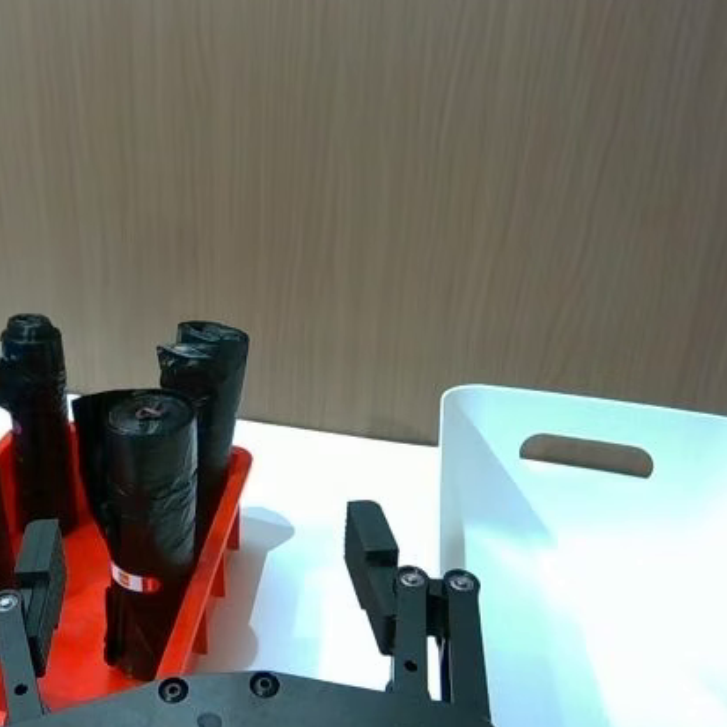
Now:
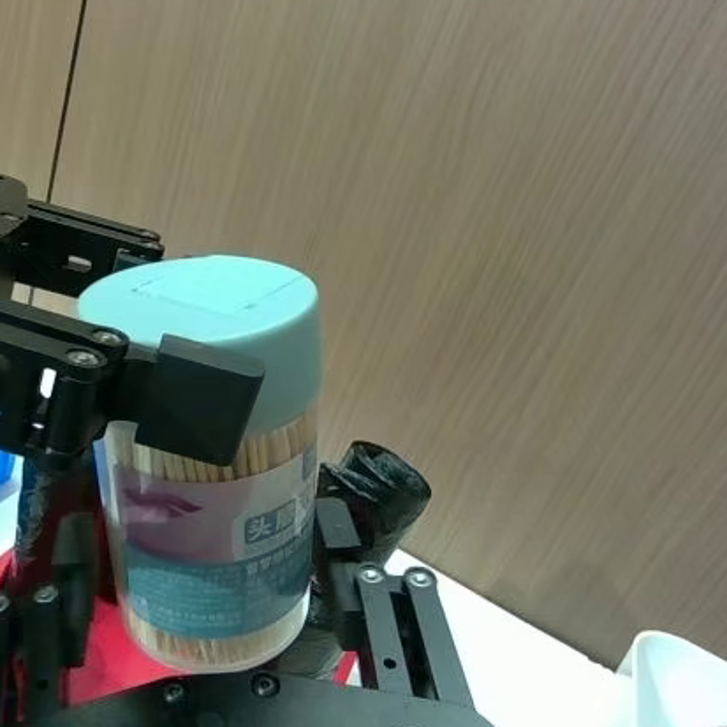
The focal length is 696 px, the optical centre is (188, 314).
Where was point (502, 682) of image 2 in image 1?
[390, 489]
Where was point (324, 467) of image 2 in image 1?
[161, 349]
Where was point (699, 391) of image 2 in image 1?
[445, 204]
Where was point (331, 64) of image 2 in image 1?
[84, 47]
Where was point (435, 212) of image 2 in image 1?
[207, 137]
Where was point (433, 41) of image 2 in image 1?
[154, 2]
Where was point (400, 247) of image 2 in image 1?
[192, 176]
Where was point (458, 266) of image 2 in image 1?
[241, 174]
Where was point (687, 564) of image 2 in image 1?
[491, 342]
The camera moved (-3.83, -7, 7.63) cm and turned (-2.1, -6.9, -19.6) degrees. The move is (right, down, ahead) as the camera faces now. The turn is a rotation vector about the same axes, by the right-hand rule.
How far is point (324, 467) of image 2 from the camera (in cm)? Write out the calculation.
Match in image 1: (161, 349)
Lens distortion: small
Without the rotation = (161, 349) rotated by (2.1, 6.9, 19.6) degrees = (237, 327)
Disparity in y = 327 - 467 = -140 px
Pixels from centre = 327 - 314 = 13 px
Depth = (focal length * move down - pixels from centre * move ahead) / disparity = (696 * (-7) - 13 * 7.63) / (-140) = (-4872 - 99.19) / (-140) = -4971.19 / (-140) = 35.5 cm
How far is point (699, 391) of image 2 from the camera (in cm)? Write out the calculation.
Match in image 1: (445, 204)
Lens distortion: too large to triangulate
Estimated depth ≈ 42.8 cm
